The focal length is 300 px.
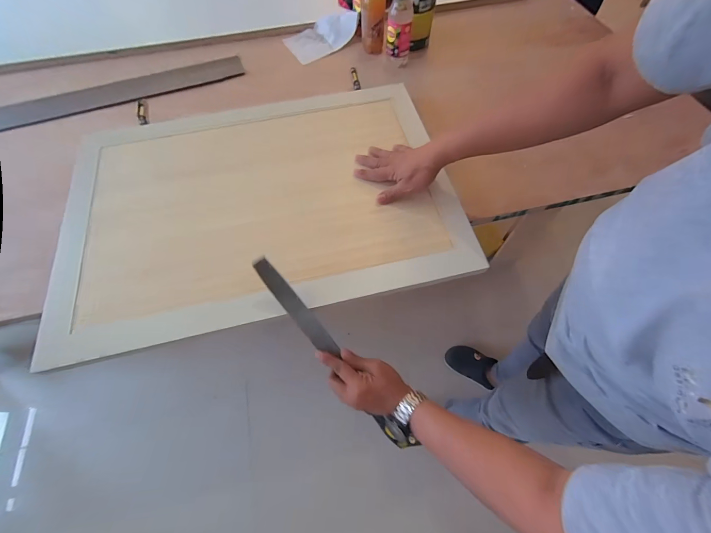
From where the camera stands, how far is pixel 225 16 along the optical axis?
1195mm

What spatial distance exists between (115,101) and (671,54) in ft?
3.15

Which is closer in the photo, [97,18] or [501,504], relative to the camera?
[501,504]

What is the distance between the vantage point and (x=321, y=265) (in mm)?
487

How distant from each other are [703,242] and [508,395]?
538mm

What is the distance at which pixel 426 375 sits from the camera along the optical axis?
120.7 cm

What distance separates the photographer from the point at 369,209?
53.6cm

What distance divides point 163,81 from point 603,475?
1007 mm

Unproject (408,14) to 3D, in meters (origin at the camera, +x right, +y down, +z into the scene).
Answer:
(0.126, -0.594, 0.715)

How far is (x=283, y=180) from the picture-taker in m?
0.57

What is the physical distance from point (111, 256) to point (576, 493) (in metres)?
0.67

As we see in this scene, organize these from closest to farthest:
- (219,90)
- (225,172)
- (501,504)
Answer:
(501,504) < (225,172) < (219,90)

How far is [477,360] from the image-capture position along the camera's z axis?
1.13m

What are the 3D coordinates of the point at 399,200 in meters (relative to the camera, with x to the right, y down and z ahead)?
(0.078, -0.116, 0.537)

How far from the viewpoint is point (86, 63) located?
79.4 cm

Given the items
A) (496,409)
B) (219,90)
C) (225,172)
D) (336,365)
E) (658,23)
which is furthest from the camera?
(219,90)

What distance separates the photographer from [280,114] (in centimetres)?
63.5

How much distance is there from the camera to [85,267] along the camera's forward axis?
49.7 centimetres

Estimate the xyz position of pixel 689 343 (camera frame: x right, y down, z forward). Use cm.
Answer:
(22.3, 5.2, 20.4)

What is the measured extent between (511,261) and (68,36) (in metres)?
1.85

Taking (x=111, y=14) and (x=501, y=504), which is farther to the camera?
(x=111, y=14)

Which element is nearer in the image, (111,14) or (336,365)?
(336,365)

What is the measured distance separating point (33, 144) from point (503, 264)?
56.76 inches
